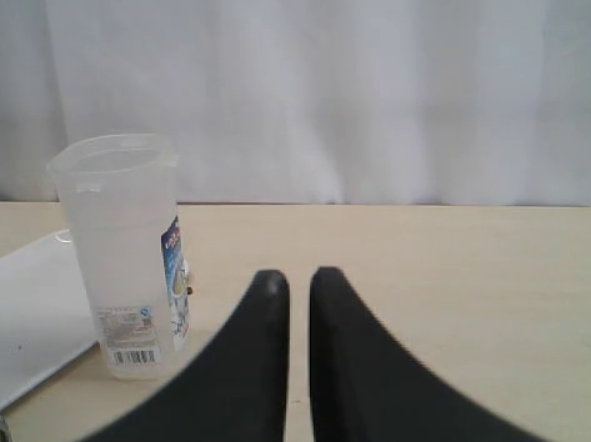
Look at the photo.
Depth comparison between the spot at pixel (74, 150) and the spot at pixel (387, 181): which is farther?
Options: the spot at pixel (74, 150) | the spot at pixel (387, 181)
the spot at pixel (387, 181)
does the spot at pixel (280, 206) sit closer to the lens than the spot at pixel (319, 257) does
Options: Yes | No
No
The spot at pixel (225, 297) is how far from the camera?
Options: 556 mm | 809 mm | 382 mm | 1177 mm
556 mm
The spot at pixel (0, 302) vs the spot at pixel (26, 30), which is nearer the lens?
Options: the spot at pixel (26, 30) | the spot at pixel (0, 302)
the spot at pixel (0, 302)
The spot at pixel (225, 297) is how far from the spot at pixel (26, 30)?
Options: 61 mm | 210 mm | 388 mm | 113 mm
388 mm
